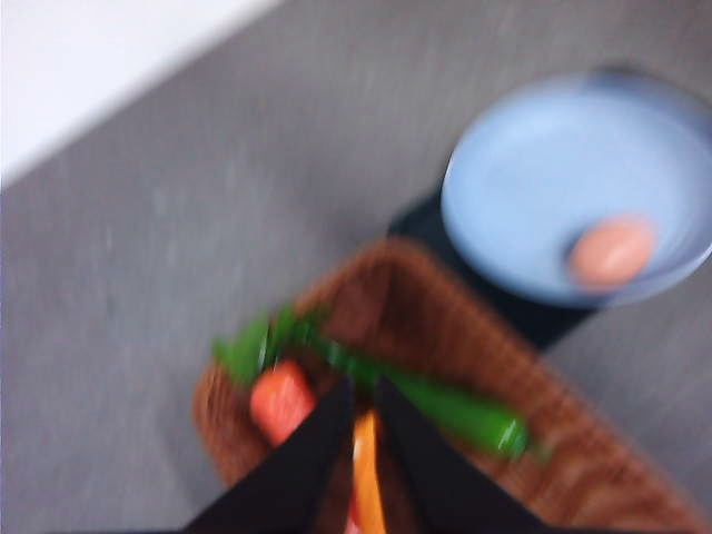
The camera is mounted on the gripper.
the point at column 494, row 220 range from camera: 0.413m.
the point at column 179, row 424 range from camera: 0.417m.
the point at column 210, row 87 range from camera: 0.597m.
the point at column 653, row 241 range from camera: 0.348m.
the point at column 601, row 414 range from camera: 0.338m.
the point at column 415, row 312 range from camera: 0.373m.
